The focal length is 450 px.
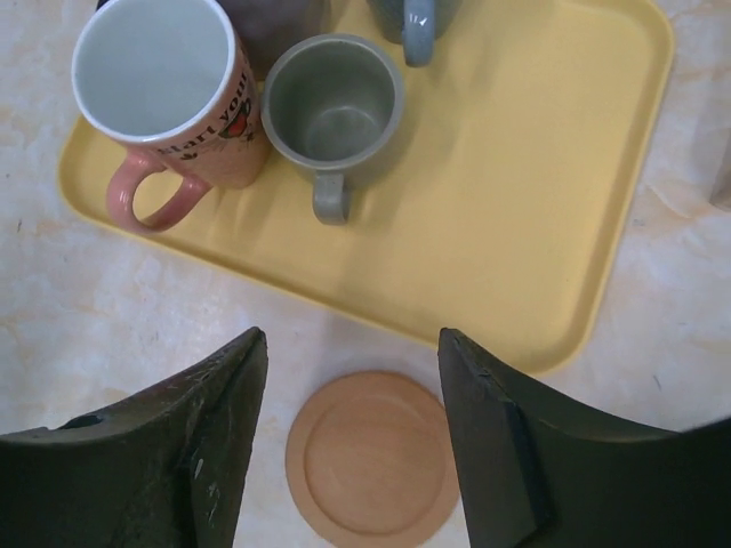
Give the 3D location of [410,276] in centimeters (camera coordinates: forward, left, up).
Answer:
(24.1, -2.4, 0.1)

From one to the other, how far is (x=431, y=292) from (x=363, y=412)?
7.2 centimetres

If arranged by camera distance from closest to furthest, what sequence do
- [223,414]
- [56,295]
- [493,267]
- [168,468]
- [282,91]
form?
[168,468]
[223,414]
[282,91]
[493,267]
[56,295]

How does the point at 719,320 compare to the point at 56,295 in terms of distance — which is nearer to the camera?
the point at 719,320

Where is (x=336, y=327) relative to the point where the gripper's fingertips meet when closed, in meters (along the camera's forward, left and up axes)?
(0.094, 0.012, -0.006)

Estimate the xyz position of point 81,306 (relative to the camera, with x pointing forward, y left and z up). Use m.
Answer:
(0.257, 0.165, -0.017)

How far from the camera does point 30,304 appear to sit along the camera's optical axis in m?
0.260

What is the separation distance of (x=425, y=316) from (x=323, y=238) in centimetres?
7.0

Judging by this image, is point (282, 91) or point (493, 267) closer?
point (282, 91)

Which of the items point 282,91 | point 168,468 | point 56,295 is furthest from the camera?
point 56,295

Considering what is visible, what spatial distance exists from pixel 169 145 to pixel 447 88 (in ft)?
0.520

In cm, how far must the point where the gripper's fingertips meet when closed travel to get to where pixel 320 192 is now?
8.3

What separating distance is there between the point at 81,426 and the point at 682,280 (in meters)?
0.265

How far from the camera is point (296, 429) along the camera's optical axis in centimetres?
23.1

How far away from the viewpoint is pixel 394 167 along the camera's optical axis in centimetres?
25.1

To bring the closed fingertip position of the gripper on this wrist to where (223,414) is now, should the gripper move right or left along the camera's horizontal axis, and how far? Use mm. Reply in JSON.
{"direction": "left", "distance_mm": 29}

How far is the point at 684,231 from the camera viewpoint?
0.234 meters

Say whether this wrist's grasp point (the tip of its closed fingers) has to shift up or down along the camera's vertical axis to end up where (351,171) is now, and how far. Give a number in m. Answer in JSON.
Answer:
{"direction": "up", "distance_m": 0.068}

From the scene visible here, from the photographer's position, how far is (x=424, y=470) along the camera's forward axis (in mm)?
222

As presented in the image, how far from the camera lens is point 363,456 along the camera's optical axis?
0.742 ft

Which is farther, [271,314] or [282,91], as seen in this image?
[271,314]

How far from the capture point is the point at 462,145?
250mm

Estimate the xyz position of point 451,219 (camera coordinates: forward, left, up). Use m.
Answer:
(0.244, -0.047, 0.032)

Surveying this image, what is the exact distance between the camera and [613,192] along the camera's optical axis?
237 mm

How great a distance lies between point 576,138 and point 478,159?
0.180 ft

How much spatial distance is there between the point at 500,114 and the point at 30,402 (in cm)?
31.2

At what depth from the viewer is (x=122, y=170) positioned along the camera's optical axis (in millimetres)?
188
